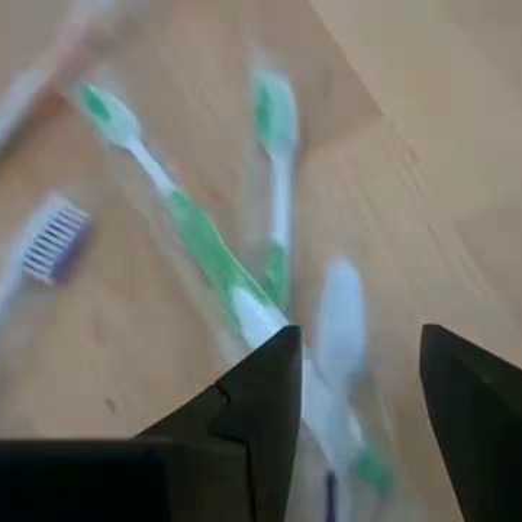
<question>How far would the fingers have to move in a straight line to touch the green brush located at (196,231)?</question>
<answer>3.4 in</answer>
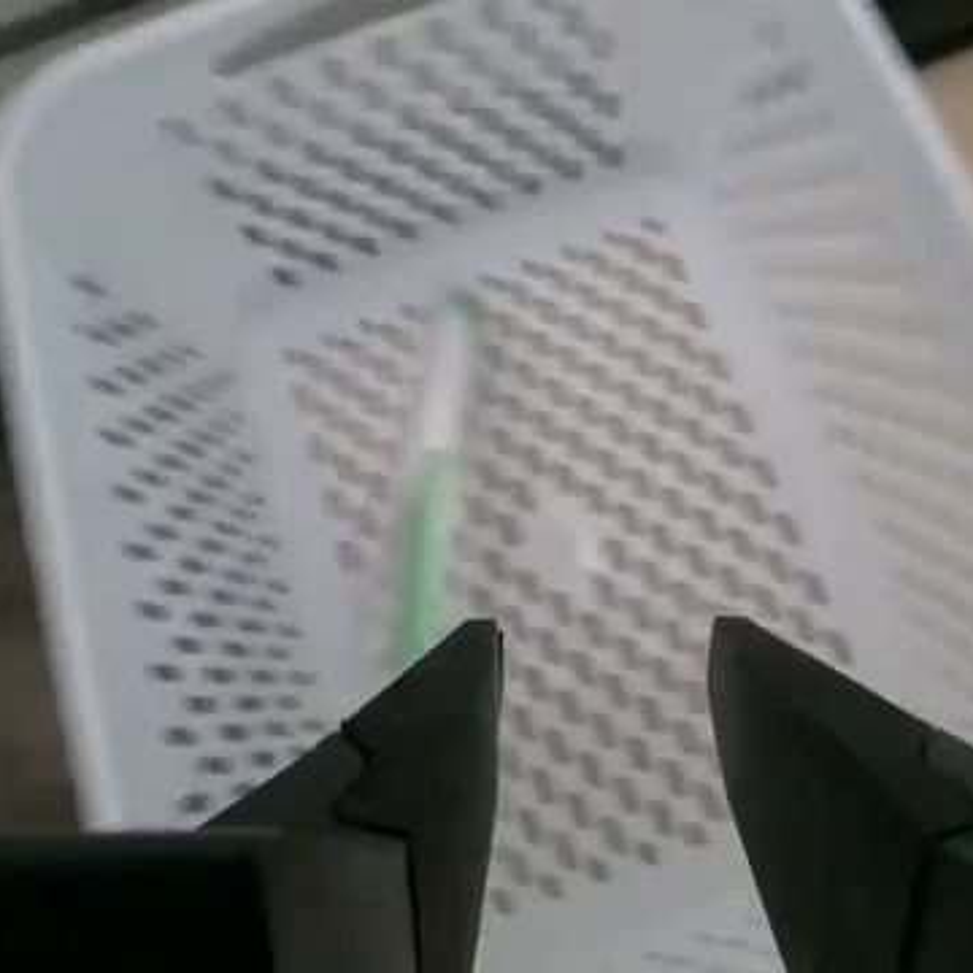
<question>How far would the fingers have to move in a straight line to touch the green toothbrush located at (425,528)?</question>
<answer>4.2 in</answer>
